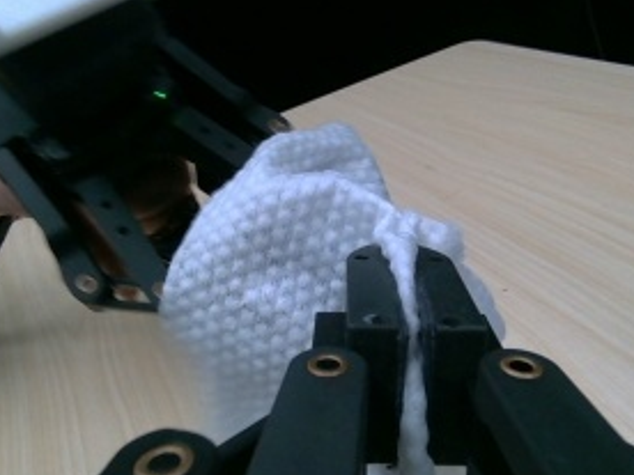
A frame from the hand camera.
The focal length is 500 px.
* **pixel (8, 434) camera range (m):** 0.260
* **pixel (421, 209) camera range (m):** 0.346
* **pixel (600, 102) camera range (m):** 0.423
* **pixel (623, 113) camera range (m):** 0.399
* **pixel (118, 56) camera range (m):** 0.163
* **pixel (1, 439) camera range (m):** 0.259
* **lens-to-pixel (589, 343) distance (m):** 0.226
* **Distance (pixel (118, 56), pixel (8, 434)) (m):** 0.208
